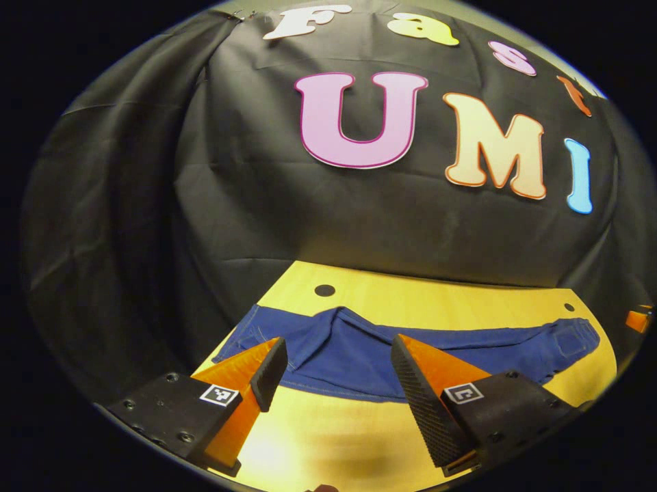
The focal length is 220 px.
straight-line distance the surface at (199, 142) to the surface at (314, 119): 385 mm
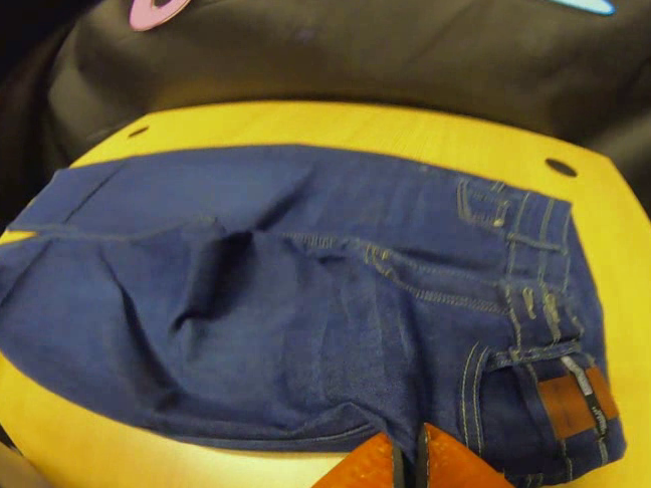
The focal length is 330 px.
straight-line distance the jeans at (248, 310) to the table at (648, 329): 352 mm
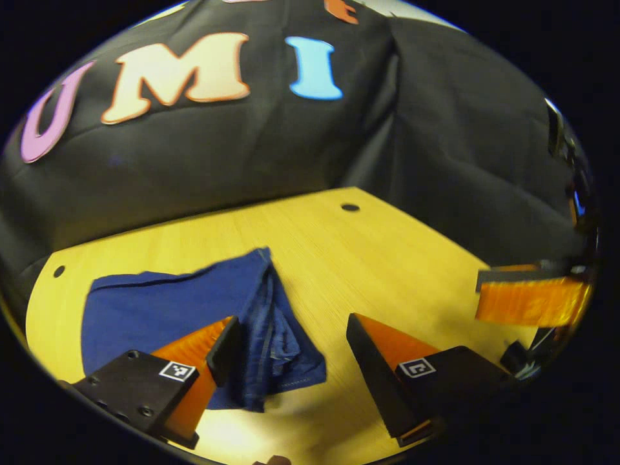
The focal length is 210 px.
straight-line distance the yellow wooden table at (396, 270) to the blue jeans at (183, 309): 350 mm
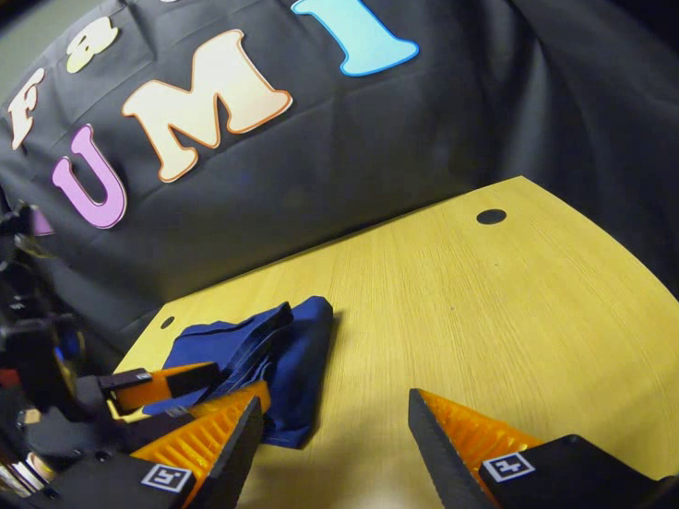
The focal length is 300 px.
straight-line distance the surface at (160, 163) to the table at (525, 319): 768 mm
